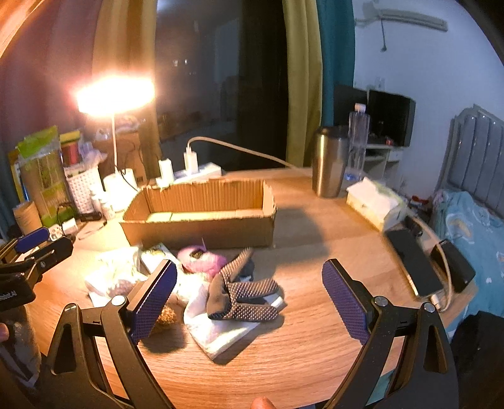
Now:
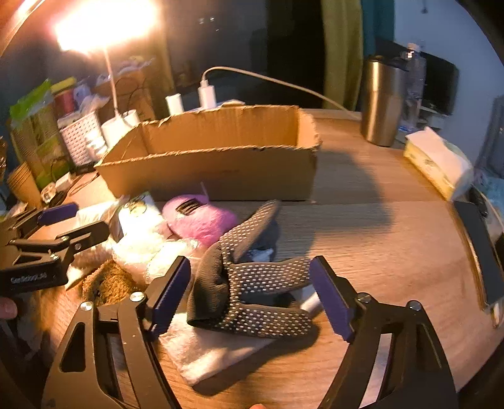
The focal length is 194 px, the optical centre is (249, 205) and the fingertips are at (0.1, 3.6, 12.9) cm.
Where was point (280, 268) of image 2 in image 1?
[256, 284]
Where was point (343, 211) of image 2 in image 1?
[295, 250]
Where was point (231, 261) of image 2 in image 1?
[229, 281]
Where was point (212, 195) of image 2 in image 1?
[208, 246]
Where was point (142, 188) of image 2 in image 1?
[155, 240]
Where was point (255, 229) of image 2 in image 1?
[240, 264]
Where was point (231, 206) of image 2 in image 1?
[221, 252]
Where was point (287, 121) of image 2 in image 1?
[255, 191]
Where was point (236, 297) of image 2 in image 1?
[234, 300]
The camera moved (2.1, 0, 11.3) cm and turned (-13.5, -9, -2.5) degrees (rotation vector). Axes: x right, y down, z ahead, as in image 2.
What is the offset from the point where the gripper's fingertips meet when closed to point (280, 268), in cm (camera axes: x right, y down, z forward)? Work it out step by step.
Same point in image 1: (256, 284)
Lens distortion: too large to triangulate
Estimated depth ≈ 13.1 cm
Right of the camera ≈ 2.2 cm
Down from the camera ≈ 4.4 cm
From the fingertips = (right, down, depth) - fingertips = (2.2, 4.4, 13.1) - (0.1, 3.6, 12.9) = (2.1, 0.8, 0.2) cm
Between the fingers? maybe
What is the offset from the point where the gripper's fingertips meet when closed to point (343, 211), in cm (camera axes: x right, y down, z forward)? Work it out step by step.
Same point in image 1: (295, 250)
Lens distortion: too large to triangulate
Estimated depth ≈ 18.7 cm
Right of the camera ≈ 10.0 cm
Down from the camera ≈ 0.6 cm
From the fingertips = (right, down, depth) - fingertips = (10.0, 0.6, 18.7) - (0.1, 3.6, 12.9) = (9.9, -3.0, 5.8) cm
Between the fingers? no
